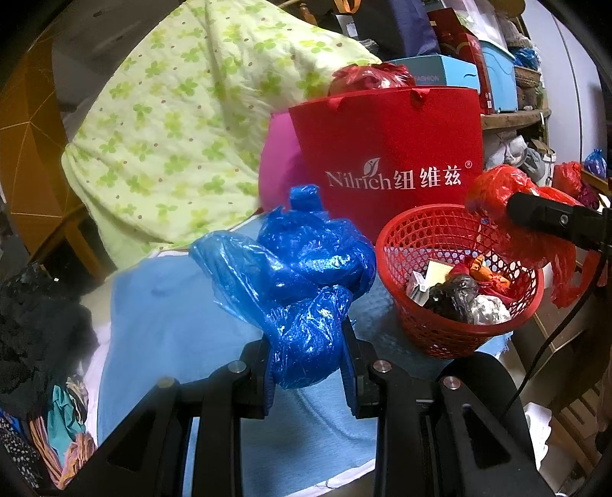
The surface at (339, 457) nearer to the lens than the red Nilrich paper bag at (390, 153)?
Yes
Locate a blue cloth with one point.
(161, 329)
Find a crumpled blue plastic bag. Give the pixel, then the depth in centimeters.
(302, 275), 10.5 cm
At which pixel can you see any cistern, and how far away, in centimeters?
I can't spot any cistern.
